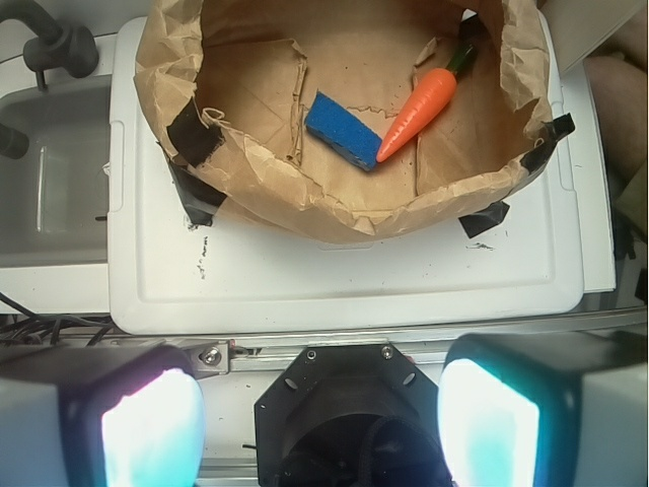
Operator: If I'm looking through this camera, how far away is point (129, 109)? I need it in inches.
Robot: 11.8
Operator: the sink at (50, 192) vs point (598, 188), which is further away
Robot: sink at (50, 192)
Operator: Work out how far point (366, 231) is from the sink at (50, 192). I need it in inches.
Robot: 13.8
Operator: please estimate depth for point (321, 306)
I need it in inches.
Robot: 11.1
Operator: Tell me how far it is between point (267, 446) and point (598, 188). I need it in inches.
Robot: 14.4
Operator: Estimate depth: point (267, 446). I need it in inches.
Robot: 10.2
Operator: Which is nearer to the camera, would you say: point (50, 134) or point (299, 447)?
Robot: point (299, 447)
